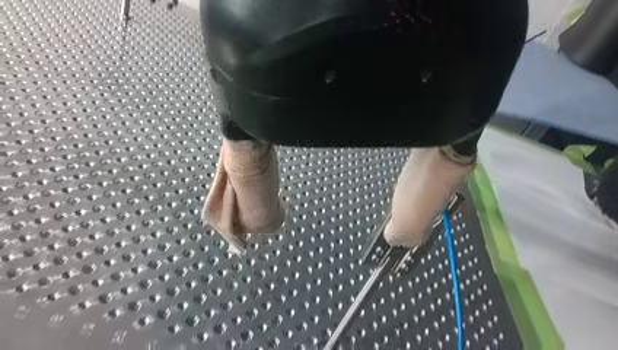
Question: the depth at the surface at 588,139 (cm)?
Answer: 92.3cm or so.

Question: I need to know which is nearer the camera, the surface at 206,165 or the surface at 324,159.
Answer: The surface at 206,165 is in front.

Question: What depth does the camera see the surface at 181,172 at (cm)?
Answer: Roughly 44.5cm from the viewpoint.

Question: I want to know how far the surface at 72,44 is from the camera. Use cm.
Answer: Looks like 55.7cm.

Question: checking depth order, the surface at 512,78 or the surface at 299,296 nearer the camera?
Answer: Closer: the surface at 299,296

